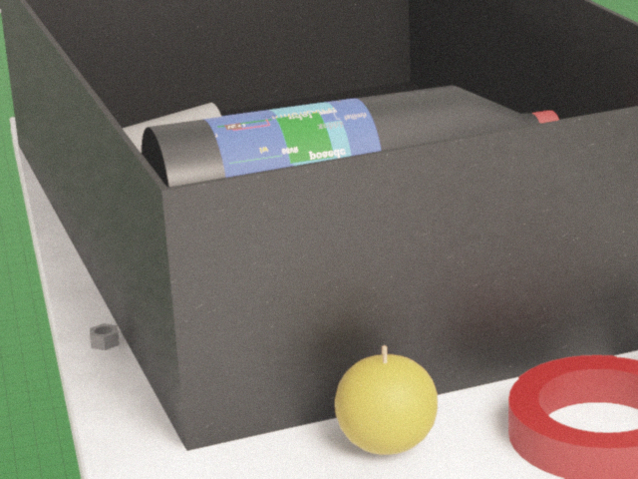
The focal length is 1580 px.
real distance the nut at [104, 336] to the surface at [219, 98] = 49.1 cm
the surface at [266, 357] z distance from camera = 95.1 cm
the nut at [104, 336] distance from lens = 108.0 cm
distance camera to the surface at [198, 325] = 92.8 cm
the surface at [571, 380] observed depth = 97.6 cm
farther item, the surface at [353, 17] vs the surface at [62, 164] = the surface at [353, 17]
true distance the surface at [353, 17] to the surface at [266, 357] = 66.0 cm
